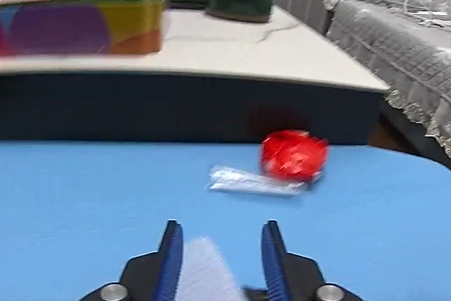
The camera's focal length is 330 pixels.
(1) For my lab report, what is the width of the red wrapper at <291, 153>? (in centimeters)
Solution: 7.5 cm
